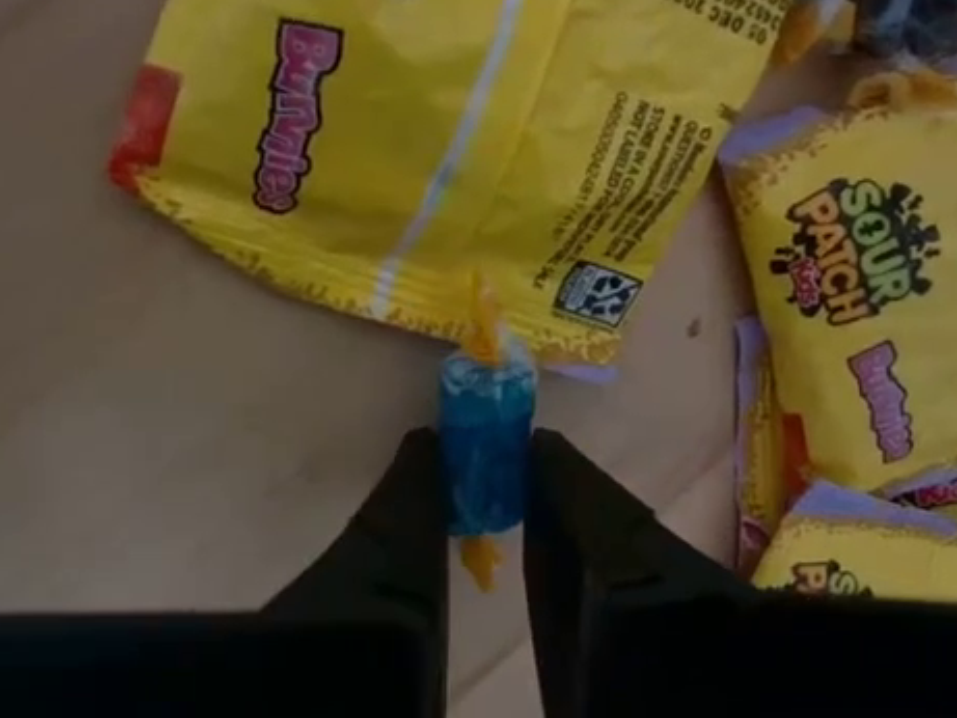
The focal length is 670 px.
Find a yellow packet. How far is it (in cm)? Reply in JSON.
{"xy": [432, 125], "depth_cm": 7.9}
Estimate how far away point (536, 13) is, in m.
0.076
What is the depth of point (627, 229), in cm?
9.2
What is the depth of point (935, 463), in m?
0.117
